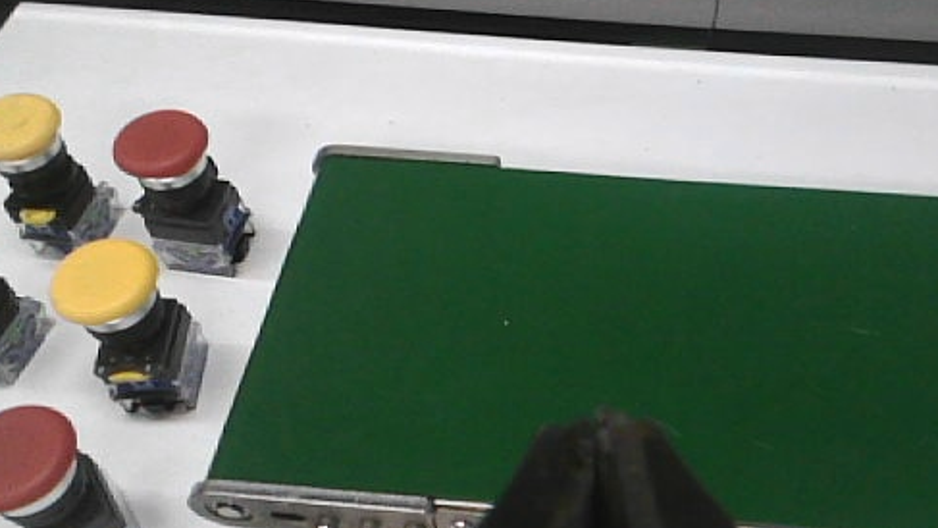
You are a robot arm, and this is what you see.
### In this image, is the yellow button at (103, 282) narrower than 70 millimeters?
Yes

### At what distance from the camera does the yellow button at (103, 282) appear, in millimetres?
351

